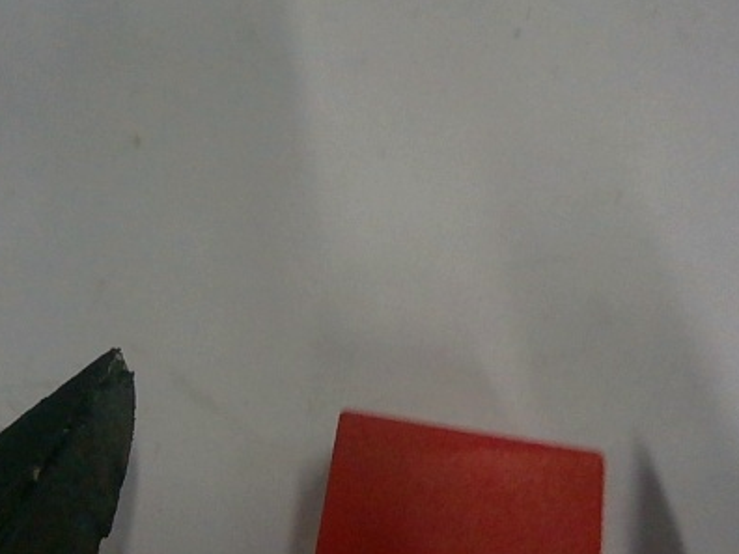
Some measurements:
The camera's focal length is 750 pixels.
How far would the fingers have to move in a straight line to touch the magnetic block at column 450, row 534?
About 0.022 m

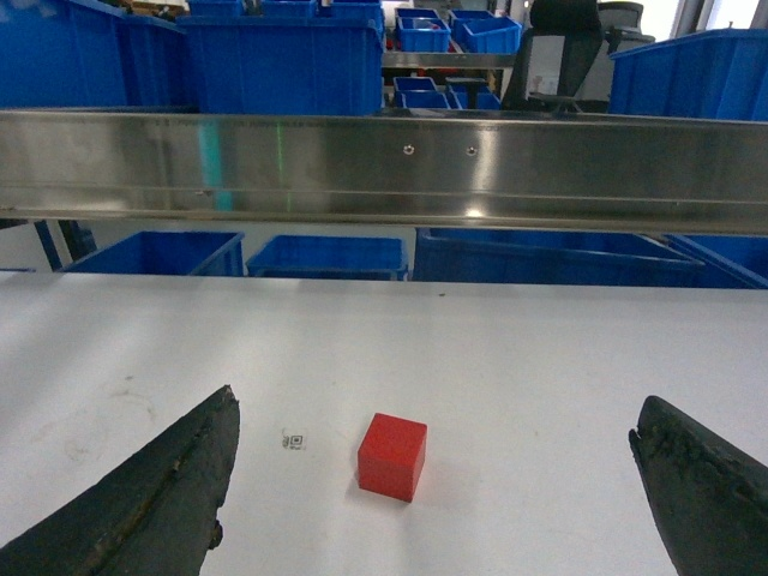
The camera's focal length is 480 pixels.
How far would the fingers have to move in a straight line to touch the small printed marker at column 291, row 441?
About 0.262 m

